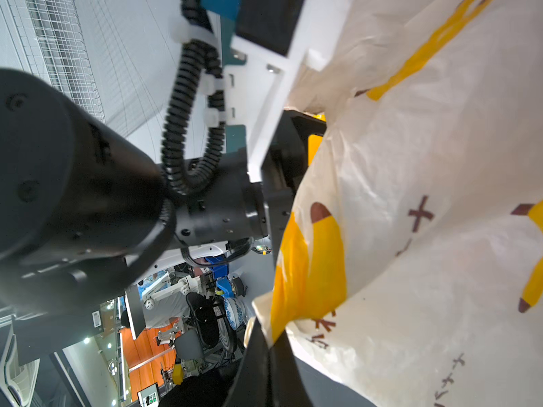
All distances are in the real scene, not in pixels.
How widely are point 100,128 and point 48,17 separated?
25.06 inches

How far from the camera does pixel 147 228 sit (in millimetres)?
122

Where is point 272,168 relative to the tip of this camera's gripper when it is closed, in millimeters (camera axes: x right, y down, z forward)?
(4, -67, 35)

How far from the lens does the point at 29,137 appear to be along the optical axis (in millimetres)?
65

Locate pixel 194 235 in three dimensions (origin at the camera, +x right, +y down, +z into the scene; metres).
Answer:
(-0.051, 0.020, 0.151)

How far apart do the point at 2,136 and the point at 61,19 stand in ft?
2.097

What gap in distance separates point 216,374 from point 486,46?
7.622 feet

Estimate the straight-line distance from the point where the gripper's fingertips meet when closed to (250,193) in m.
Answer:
0.071

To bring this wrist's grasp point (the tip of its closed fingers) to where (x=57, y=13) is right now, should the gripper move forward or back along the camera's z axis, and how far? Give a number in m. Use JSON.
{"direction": "forward", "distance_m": 0.359}

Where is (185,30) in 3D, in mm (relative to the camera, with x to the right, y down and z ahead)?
(-35, -66, 90)

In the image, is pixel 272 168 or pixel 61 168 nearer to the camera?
pixel 61 168

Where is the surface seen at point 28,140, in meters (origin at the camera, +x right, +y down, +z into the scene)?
(-0.072, -0.017, 0.065)

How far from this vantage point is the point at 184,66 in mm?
95

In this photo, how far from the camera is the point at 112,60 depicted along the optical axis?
0.532 meters

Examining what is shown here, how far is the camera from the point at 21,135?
6.5cm

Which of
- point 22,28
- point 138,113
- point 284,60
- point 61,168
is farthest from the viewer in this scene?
point 138,113

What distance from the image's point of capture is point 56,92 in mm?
67

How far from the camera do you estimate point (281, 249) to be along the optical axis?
0.324 ft

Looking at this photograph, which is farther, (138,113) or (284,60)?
(138,113)

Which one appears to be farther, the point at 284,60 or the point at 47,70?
the point at 47,70

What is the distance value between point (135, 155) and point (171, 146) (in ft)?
0.055

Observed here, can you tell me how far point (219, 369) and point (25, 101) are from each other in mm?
2266

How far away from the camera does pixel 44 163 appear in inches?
2.60

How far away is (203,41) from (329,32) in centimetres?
5.1

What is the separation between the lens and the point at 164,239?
13.4cm

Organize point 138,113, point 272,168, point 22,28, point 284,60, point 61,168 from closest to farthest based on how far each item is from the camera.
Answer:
point 61,168
point 284,60
point 272,168
point 22,28
point 138,113
